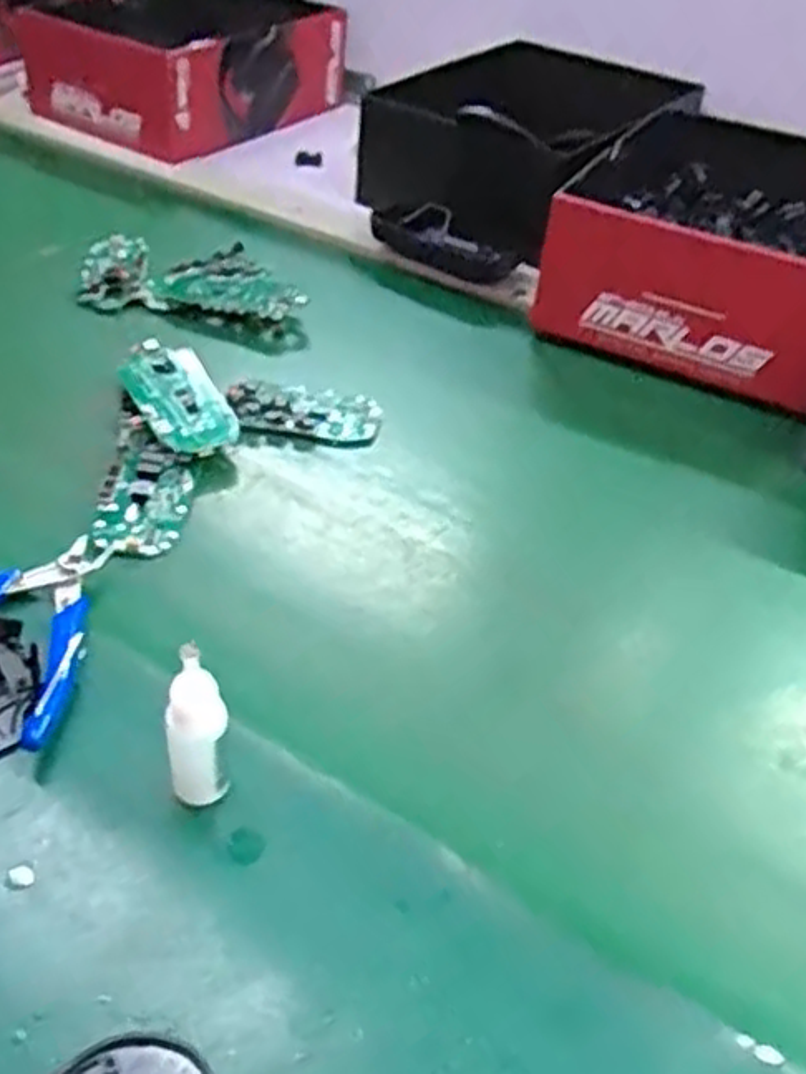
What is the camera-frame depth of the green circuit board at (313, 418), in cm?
60.9
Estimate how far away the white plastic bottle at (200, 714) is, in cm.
38.1
